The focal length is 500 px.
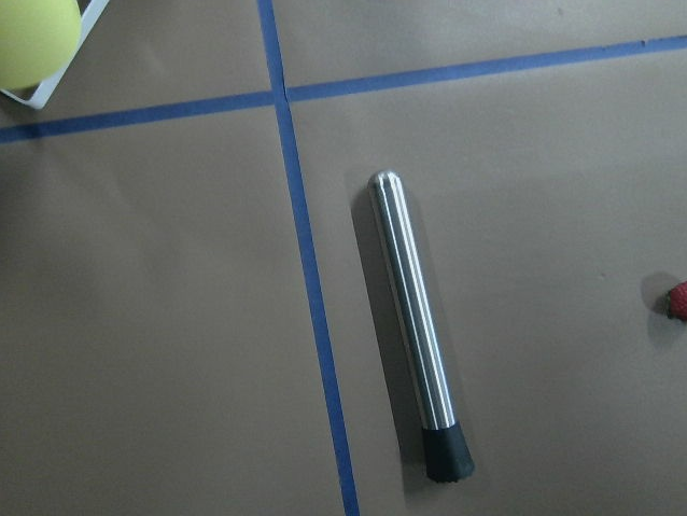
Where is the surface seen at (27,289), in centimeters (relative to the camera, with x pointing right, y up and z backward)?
(-20.1, -2.0, -31.7)

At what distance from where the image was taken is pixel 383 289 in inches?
13.49

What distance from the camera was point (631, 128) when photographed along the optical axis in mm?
361

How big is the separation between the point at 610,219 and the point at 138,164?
32.8 cm

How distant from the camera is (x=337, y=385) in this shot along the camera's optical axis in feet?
1.113

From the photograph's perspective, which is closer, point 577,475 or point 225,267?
point 225,267

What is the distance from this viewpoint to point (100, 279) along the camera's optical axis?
0.322 metres

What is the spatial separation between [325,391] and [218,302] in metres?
0.094

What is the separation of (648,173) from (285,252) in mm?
268

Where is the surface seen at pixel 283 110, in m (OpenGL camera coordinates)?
(-0.040, 0.099, -0.336)

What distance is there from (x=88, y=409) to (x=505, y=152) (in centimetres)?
32.8

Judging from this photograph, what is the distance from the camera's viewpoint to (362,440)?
1.119 ft

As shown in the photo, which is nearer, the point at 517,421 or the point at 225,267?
the point at 225,267

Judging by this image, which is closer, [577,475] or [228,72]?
[228,72]

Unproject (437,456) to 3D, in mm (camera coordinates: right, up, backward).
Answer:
(62, -130, -327)

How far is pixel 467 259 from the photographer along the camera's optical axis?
349mm

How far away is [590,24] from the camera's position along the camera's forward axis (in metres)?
0.358

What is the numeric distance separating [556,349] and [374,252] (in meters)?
0.148

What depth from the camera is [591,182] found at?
35.8 cm

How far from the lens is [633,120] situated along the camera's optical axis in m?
0.362

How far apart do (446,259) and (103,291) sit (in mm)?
228
